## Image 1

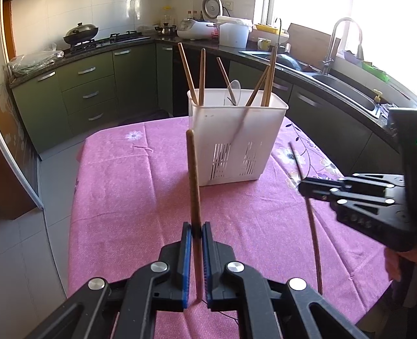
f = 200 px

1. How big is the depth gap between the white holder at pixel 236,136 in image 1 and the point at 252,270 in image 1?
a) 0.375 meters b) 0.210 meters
b
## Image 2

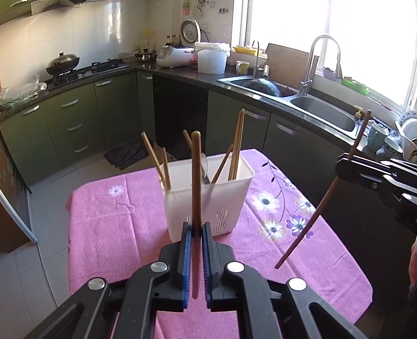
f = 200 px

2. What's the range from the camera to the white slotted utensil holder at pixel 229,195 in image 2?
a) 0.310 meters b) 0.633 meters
a
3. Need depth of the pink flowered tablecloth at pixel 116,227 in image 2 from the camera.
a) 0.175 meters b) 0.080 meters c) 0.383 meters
c
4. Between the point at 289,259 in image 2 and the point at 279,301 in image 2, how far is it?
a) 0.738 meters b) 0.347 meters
b
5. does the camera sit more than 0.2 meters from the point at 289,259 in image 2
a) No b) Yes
b
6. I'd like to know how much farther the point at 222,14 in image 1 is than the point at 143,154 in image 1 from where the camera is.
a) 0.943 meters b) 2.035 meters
a
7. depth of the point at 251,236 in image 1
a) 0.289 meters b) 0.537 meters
a
